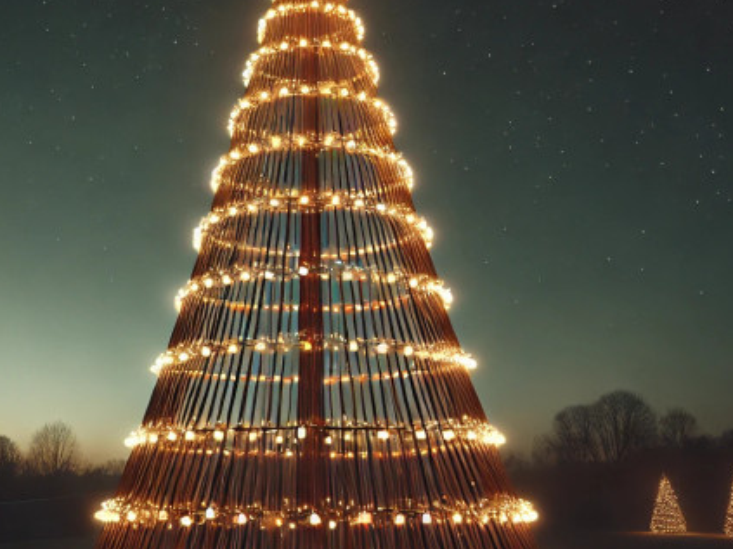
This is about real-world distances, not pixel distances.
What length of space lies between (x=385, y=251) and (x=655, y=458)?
22530 millimetres

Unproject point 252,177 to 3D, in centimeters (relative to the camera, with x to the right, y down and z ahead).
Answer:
(-136, -114, 849)

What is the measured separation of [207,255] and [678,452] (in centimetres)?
2347

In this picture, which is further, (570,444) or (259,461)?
(570,444)

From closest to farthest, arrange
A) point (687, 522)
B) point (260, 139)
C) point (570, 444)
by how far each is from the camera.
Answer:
1. point (260, 139)
2. point (687, 522)
3. point (570, 444)

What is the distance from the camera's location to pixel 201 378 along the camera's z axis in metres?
7.79

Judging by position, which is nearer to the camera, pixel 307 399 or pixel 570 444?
pixel 307 399

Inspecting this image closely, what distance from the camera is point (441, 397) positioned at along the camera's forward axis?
7842 millimetres

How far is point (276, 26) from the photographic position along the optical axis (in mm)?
8905

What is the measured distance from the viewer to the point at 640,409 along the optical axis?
32772 millimetres

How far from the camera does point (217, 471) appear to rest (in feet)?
23.6

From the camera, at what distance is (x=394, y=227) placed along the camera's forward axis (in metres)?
8.41

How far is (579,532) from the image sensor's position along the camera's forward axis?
71.7 feet

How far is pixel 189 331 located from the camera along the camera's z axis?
795 centimetres

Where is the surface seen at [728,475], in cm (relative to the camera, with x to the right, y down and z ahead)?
(1113, 624, 2397)

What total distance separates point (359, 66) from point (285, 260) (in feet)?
8.53

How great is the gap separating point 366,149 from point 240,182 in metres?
1.51

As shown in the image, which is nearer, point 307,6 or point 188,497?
point 188,497

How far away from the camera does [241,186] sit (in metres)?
8.42

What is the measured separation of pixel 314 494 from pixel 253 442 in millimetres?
835

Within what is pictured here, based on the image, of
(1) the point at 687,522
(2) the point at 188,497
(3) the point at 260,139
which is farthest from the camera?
(1) the point at 687,522

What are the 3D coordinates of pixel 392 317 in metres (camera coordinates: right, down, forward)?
(0.26, 0.47, 8.08)

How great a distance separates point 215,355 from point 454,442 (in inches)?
104
